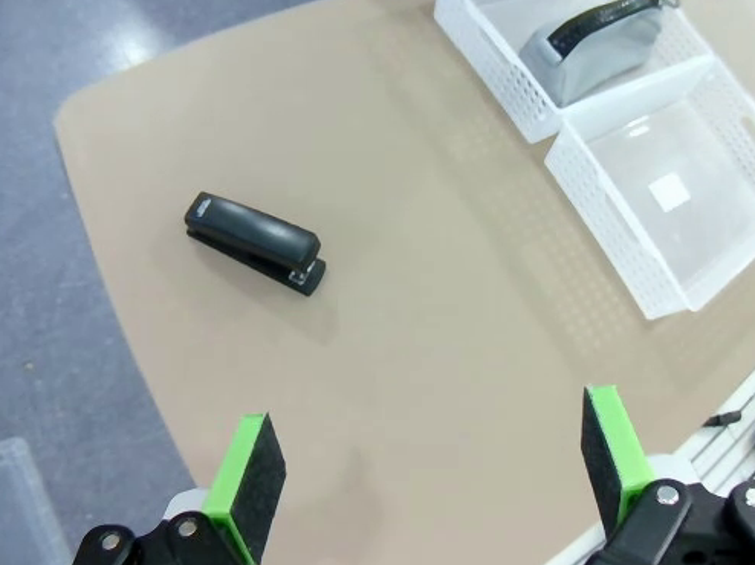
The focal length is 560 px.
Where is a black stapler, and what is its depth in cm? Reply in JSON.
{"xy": [281, 249], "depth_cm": 40.4}
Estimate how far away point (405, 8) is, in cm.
59.1
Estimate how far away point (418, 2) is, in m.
0.597
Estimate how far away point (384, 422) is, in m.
0.429
